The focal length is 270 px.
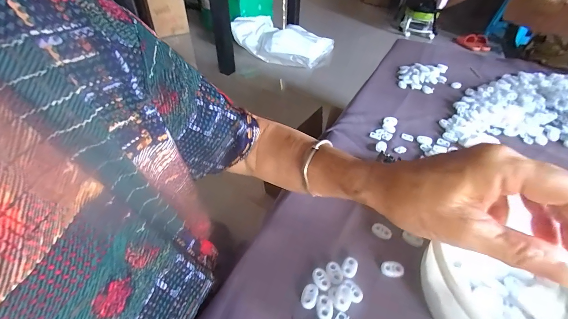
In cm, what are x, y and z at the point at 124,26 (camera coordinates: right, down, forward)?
(-10.9, -9.1, 18.4)

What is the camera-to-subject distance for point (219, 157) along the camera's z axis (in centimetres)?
28.2

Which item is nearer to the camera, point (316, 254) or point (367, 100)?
point (316, 254)

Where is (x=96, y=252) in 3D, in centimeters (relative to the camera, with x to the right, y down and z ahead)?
(-11.7, 5.8, 16.8)

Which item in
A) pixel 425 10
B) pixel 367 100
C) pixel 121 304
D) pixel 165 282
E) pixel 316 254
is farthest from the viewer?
pixel 425 10

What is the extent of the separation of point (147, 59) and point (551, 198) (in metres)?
0.268

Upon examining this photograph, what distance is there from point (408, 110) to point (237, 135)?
369 millimetres

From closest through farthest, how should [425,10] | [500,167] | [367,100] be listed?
[500,167]
[367,100]
[425,10]

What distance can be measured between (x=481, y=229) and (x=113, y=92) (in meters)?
0.246

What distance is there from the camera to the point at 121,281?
0.599 ft

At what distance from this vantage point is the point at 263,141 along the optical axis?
0.296 m

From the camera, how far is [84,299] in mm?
161

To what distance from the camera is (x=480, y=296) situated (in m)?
0.234

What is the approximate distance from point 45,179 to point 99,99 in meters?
0.059

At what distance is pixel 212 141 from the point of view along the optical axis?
262 mm

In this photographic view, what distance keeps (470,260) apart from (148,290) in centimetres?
27.4

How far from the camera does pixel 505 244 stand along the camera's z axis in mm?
150

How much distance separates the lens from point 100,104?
0.582 ft

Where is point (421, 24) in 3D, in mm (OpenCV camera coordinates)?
(1067, -1050, 2079)

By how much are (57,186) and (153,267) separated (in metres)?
0.094

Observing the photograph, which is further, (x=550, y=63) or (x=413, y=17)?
(x=413, y=17)

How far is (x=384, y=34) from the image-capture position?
2.465 m

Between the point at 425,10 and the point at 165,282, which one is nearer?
the point at 165,282
